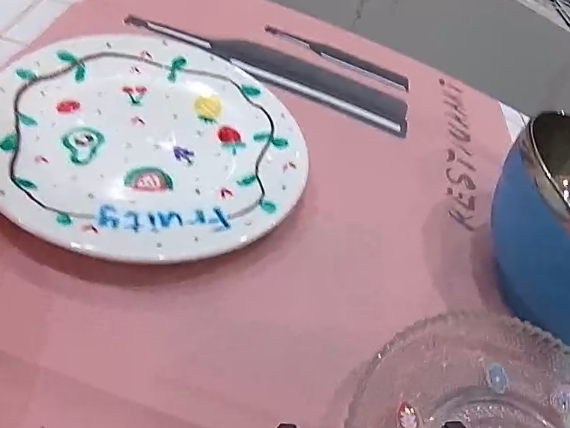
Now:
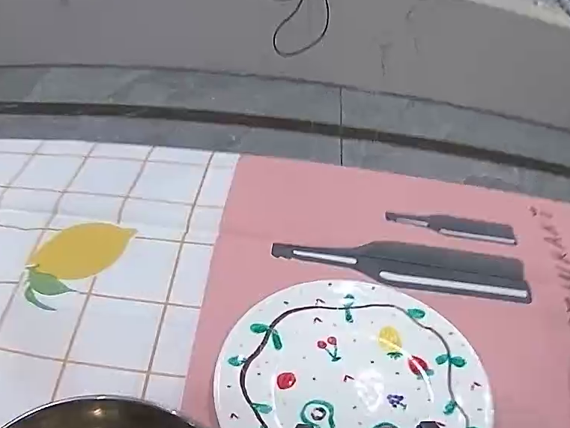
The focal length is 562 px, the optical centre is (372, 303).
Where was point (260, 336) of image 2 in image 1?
[64, 63]
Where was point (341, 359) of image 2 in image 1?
[141, 105]
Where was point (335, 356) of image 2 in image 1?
[136, 101]
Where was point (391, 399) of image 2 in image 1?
[177, 151]
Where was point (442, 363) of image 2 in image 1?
[259, 140]
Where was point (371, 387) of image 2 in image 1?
[161, 135]
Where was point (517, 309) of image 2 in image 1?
[384, 138]
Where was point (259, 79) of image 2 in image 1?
hidden
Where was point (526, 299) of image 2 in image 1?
[399, 133]
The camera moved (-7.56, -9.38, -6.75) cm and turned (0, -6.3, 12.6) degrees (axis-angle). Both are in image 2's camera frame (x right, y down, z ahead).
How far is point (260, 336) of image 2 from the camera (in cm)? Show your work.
In image 1: (64, 63)
Lens distortion: too large to triangulate
Depth by eye ~ 28.9 cm
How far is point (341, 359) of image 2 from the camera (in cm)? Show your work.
In image 1: (141, 105)
Lens distortion: too large to triangulate
Depth by eye ~ 29.4 cm
